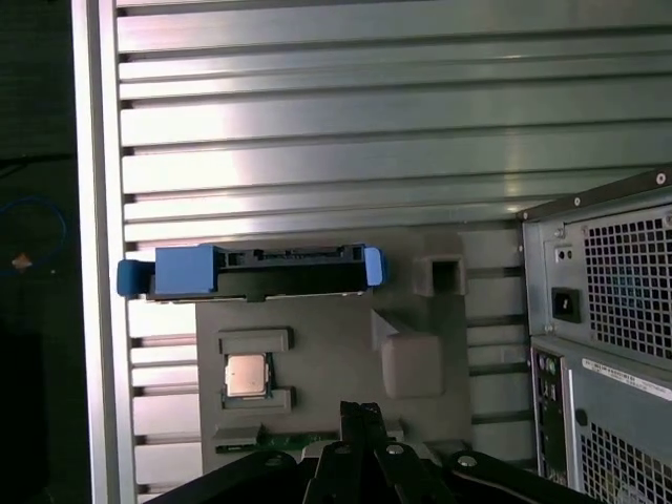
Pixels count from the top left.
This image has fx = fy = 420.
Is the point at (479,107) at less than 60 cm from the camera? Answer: yes
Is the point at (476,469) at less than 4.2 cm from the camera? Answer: no
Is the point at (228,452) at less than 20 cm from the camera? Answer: no
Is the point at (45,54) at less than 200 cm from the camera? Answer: yes
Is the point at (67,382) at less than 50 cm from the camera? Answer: no
